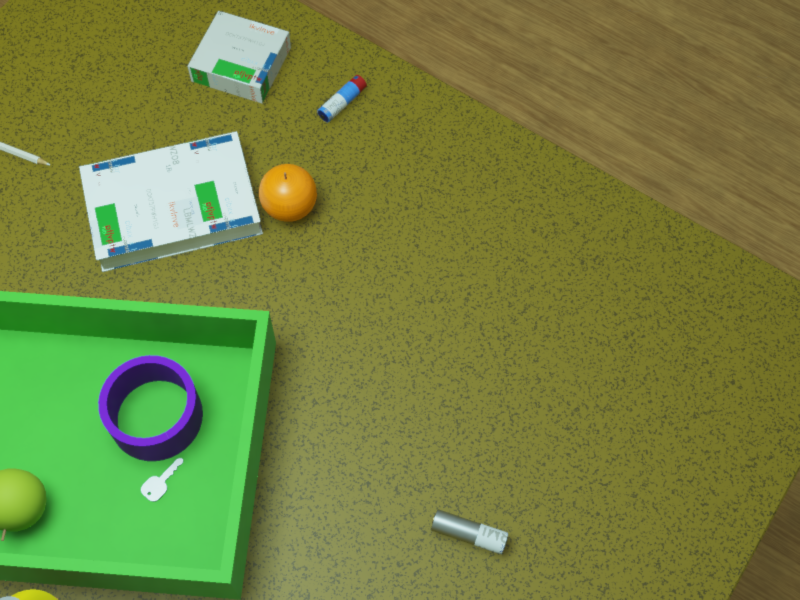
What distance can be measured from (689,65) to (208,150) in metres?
1.396

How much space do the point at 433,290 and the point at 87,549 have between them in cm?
42.8

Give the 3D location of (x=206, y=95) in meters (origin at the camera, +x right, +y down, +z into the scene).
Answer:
(-0.223, -0.235, 1.249)

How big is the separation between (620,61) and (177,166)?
1351 millimetres

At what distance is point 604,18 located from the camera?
2.321m

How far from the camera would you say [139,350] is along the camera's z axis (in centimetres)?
110.6

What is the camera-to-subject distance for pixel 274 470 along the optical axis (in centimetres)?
105.6

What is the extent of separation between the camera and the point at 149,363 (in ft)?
3.445

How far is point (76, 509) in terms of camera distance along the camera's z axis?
103.4 cm

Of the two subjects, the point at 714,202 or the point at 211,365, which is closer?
the point at 211,365

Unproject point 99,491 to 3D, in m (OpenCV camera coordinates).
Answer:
(-0.288, 0.184, 1.041)

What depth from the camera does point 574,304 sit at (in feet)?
3.735

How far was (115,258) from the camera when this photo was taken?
1134 millimetres

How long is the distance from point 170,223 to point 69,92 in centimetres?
23.5

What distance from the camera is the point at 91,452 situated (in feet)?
3.472

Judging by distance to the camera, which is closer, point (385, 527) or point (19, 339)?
point (385, 527)

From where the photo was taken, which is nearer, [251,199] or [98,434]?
[98,434]
